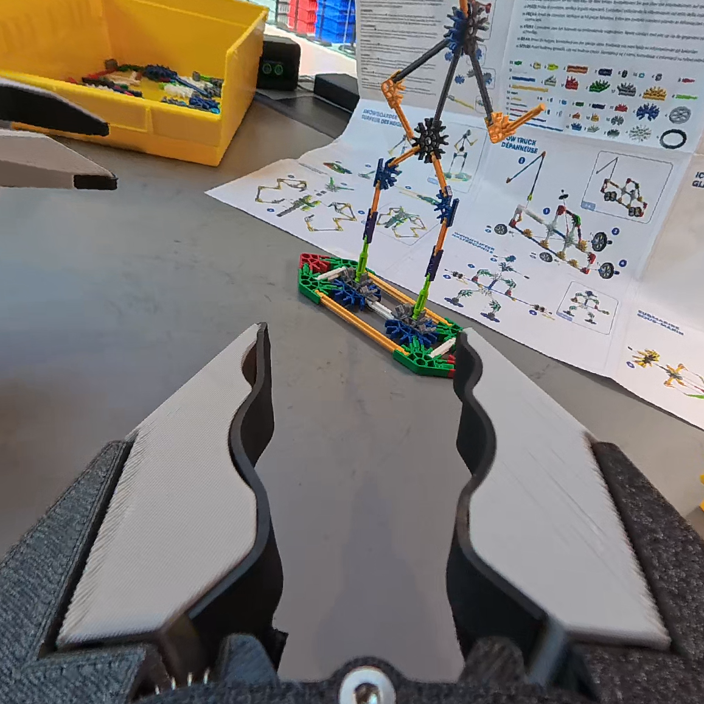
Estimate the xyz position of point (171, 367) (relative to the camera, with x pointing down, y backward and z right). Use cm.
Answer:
(1.0, -28.3, -10.2)

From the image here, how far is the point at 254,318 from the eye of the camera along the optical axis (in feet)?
1.091

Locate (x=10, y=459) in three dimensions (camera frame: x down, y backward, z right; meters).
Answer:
(0.049, -0.221, -0.152)

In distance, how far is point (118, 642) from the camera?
60 millimetres

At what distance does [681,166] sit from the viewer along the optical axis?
16.89 inches

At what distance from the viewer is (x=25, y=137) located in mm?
190

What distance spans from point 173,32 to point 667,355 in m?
0.686

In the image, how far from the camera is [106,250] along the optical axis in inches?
14.18

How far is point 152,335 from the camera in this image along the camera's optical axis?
11.87 inches

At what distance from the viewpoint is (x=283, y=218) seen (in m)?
0.450

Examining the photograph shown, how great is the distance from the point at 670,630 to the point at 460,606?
0.092 ft

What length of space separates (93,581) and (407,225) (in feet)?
1.483

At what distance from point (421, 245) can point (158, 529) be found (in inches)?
16.41

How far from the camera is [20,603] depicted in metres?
0.064

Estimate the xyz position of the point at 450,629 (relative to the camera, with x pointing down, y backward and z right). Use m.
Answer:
(0.116, -0.195, 0.041)

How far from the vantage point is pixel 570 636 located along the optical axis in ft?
0.192
